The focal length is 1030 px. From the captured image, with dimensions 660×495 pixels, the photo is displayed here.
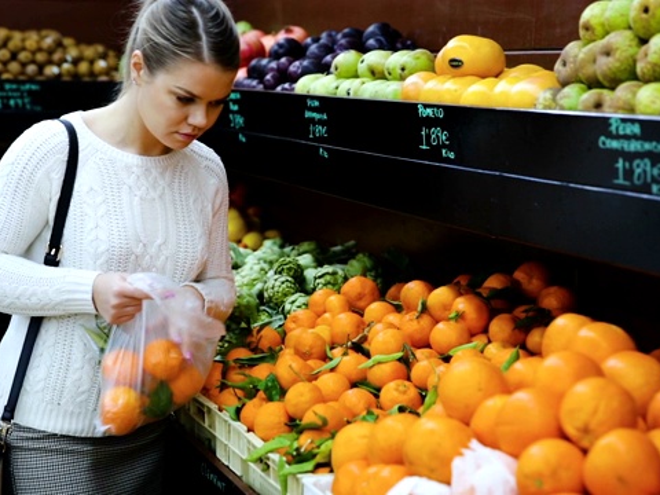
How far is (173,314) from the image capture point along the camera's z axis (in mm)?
2455

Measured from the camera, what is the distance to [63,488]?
8.61ft

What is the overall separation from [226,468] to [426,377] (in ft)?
2.26

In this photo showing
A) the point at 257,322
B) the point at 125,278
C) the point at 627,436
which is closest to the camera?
the point at 627,436

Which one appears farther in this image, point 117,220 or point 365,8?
point 365,8

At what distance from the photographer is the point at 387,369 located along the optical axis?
262cm

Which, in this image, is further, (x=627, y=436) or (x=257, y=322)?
(x=257, y=322)

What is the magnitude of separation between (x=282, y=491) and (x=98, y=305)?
0.62 m

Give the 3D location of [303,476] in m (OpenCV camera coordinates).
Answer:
(-0.06, 0.50, 2.25)

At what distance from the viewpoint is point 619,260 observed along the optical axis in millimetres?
1817

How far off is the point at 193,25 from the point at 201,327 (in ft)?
2.39

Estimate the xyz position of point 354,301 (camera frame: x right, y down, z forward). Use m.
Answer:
(0.08, 0.17, 3.31)

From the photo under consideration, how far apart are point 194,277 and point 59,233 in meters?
0.40

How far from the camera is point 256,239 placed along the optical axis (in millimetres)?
4885

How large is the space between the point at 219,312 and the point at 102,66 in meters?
3.37

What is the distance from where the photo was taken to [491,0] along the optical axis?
328cm

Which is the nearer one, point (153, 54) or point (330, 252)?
point (153, 54)

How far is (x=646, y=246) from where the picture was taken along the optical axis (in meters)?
1.74

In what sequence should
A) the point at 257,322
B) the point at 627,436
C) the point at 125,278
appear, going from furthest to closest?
the point at 257,322, the point at 125,278, the point at 627,436

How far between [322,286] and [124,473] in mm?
1174

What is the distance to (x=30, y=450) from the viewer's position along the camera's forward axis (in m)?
2.61

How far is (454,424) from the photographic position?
1.91 m

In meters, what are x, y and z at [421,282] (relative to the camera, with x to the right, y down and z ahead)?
(0.27, 0.10, 3.04)
